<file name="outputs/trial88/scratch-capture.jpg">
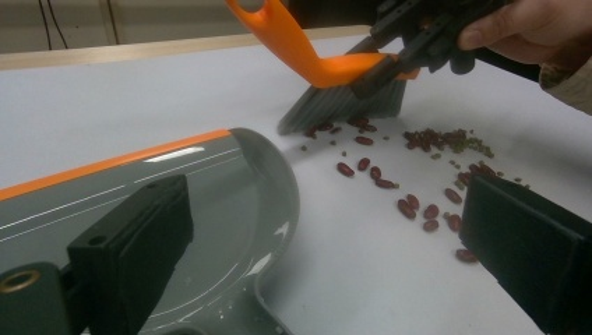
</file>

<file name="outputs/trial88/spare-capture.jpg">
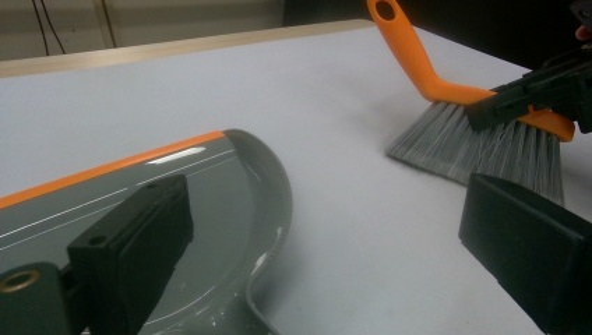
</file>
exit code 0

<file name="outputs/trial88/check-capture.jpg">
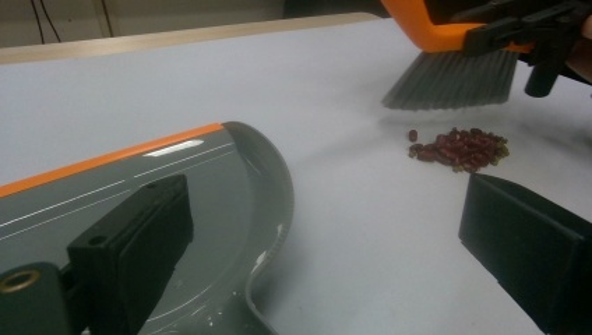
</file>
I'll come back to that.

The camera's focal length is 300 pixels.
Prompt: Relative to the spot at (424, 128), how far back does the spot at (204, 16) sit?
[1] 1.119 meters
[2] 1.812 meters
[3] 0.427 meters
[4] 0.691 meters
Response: [1] 1.119 meters

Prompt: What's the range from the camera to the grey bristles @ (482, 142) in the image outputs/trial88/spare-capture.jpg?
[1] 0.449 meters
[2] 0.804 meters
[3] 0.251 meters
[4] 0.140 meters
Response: [3] 0.251 meters

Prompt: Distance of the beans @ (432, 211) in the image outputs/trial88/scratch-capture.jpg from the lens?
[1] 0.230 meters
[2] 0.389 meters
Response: [1] 0.230 meters

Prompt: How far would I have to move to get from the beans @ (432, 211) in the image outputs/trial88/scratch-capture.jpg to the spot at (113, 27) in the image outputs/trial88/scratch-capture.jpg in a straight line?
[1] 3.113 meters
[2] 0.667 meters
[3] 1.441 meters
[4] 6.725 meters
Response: [3] 1.441 meters

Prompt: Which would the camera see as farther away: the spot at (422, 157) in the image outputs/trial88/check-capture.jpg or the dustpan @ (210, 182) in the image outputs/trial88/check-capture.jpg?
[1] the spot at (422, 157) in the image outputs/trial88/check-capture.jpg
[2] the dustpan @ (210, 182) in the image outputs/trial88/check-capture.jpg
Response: [1] the spot at (422, 157) in the image outputs/trial88/check-capture.jpg

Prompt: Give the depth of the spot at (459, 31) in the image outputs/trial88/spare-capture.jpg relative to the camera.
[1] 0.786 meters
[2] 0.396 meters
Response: [1] 0.786 meters

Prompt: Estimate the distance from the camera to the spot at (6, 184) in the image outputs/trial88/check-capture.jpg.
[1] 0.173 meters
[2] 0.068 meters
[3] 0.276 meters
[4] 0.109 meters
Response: [1] 0.173 meters

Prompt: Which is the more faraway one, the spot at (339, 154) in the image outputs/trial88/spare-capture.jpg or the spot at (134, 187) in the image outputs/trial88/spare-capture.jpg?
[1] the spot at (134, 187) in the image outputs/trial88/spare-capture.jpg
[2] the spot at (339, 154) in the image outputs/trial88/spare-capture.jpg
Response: [2] the spot at (339, 154) in the image outputs/trial88/spare-capture.jpg

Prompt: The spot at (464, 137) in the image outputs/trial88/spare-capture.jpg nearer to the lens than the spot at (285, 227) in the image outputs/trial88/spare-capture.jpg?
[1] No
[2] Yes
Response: [1] No

